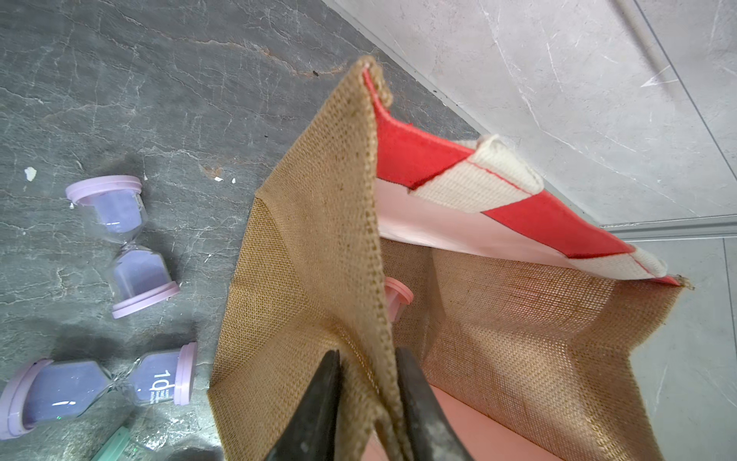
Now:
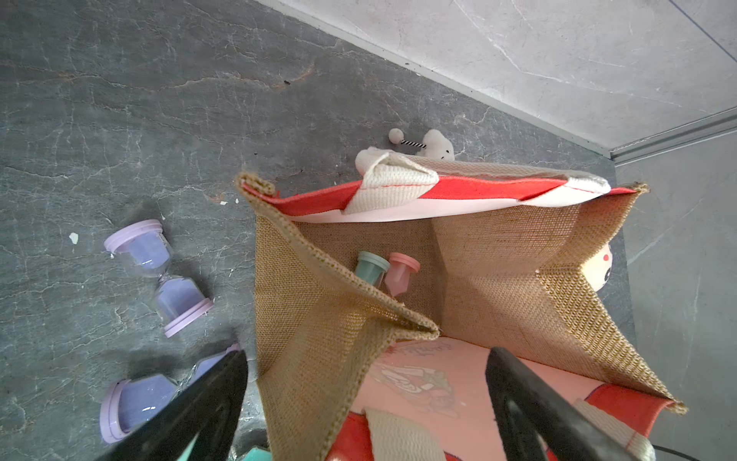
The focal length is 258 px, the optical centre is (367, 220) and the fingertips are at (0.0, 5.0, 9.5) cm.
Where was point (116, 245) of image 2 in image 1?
[81, 195]
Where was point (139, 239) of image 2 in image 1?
[111, 195]
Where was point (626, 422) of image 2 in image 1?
out of view
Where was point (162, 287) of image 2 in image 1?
[123, 257]
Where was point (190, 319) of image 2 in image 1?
[148, 302]
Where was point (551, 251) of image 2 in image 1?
[579, 323]
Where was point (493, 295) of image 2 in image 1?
[500, 353]
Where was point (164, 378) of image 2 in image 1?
[96, 367]
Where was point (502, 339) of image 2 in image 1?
[495, 403]
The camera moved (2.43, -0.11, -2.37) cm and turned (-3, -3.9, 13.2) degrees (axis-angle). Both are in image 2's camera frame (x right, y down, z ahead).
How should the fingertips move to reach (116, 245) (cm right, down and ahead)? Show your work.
Match in image 1: (81, 195)
Lens distortion: small
With the camera's turn undone = (81, 195) rotated by (3, 3.9, -13.2) degrees = (118, 243)
Disparity in x = 118 - 116 = 2 px, too small to triangulate
Estimated depth ≈ 22.8 cm
Right of the camera = (x - centre x) * depth / focal length = (116 - 367) * 22.8 / 258 = -22.2 cm
Down from the camera = (y - centre y) * depth / focal length = (245 - 220) * 22.8 / 258 = 2.2 cm
Offset = (right, down, depth) - fingertips = (-22.2, 2.2, 22.8) - (0.0, 5.0, 9.5) = (-22.2, -2.8, 13.3) cm
Would the fingertips close on that exact spot? no
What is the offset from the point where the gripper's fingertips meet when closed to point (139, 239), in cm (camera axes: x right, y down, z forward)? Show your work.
Match in image 1: (111, 195)
Lens distortion: small
With the camera's turn undone = (111, 195) rotated by (3, 3.9, -13.2) degrees = (143, 237)
Disparity in x = 143 - 139 = 4 px, too small to triangulate
Estimated depth ≈ 23.6 cm
Right of the camera = (x - centre x) * depth / focal length = (139 - 367) * 23.6 / 258 = -20.9 cm
Down from the camera = (y - centre y) * depth / focal length = (239 - 220) * 23.6 / 258 = 1.7 cm
Offset = (right, down, depth) - fingertips = (-20.9, 1.7, 23.6) - (0.0, 5.0, 9.5) = (-20.9, -3.3, 14.1) cm
Would the fingertips close on that exact spot? no
